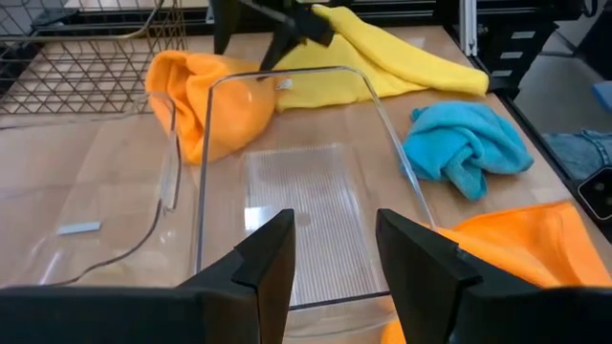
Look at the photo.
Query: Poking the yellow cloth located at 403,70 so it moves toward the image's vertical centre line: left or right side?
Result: right
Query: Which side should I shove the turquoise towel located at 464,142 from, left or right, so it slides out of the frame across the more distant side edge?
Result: right
